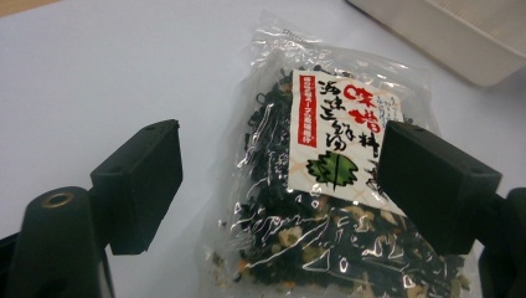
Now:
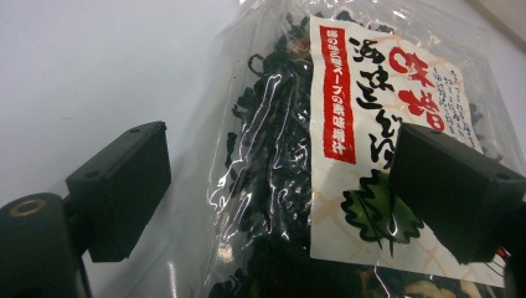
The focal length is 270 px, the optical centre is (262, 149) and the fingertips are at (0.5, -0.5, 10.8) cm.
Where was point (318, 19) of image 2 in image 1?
[298, 71]
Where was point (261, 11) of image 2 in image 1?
[263, 69]
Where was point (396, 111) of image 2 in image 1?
[346, 121]
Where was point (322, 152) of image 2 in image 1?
[296, 141]
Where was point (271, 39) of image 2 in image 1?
[269, 84]
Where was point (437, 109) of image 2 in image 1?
[376, 120]
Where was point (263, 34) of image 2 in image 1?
[265, 82]
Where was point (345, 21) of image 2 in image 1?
[317, 71]
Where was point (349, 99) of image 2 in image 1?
[315, 115]
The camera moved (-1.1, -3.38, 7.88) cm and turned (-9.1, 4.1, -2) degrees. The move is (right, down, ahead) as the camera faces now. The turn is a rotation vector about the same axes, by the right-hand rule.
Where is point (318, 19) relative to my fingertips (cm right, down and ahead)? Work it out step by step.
In image 1: (298, 71)
Lens distortion: small
Corrected for the turn = (298, 71) rotated by (9.1, -4.1, 2) degrees = (284, 24)
Parallax in x = 284 − 318 = -34 px
Pixels from centre = 284 − 262 = 22 px
Depth = (focal length × move right − pixels from centre × move ahead) / parallax = (270 × (-1.1) − 22 × 7.88) / (-34) = (-297 − 173.36) / (-34) = -470.36 / (-34) = 13.8 cm
Right of the camera = (x − centre x) × depth / focal length = (318 − 262) × 13.8 / 270 = 2.9 cm
Down from the camera = (y − centre y) × depth / focal length = (19 − 149) × 13.8 / 270 = -6.6 cm
Offset = (right, down, depth) − fingertips = (2.9, -6.6, 13.8) − (0.5, -0.5, 10.8) = (2.4, -6.1, 3.0) cm
Would the fingertips close on that exact spot? no
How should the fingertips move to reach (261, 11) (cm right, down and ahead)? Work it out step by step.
In image 1: (263, 69)
Lens distortion: small
Corrected for the turn = (263, 69) rotated by (9.1, -4.1, 2) degrees = (247, 19)
Parallax in x = 247 − 261 = -14 px
Pixels from centre = 247 − 262 = -15 px
Depth = (focal length × move right − pixels from centre × move ahead) / parallax = (270 × (-1.1) − (-15) × 7.88) / (-14) = (-297 − (-118.2)) / (-14) = -178.8 / (-14) = 12.8 cm
Right of the camera = (x − centre x) × depth / focal length = (261 − 262) × 12.8 / 270 = 0.0 cm
Down from the camera = (y − centre y) × depth / focal length = (11 − 149) × 12.8 / 270 = -6.5 cm
Offset = (right, down, depth) − fingertips = (0.0, -6.5, 12.8) − (0.5, -0.5, 10.8) = (-0.5, -6.0, 2.0) cm
Would the fingertips close on that exact spot? no
